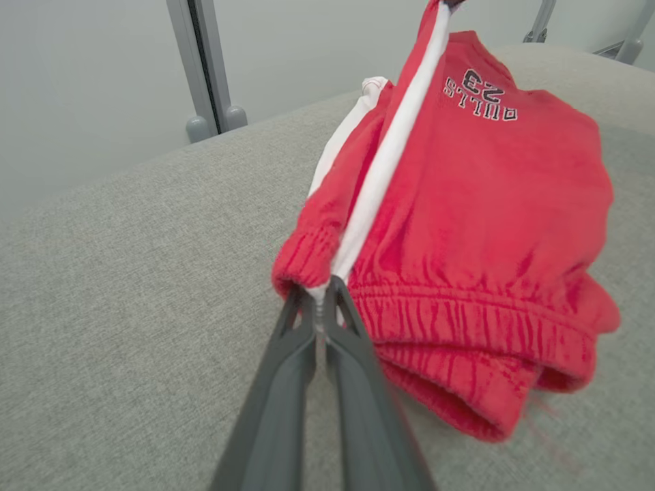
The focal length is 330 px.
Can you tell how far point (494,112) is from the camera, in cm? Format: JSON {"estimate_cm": 23.1}
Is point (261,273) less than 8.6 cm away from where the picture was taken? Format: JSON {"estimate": false}
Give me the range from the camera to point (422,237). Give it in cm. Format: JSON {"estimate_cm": 13.5}
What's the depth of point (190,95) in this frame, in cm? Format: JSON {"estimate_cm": 54.8}
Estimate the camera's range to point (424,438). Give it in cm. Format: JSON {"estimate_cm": 12.4}
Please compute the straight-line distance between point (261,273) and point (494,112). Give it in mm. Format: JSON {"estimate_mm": 190}
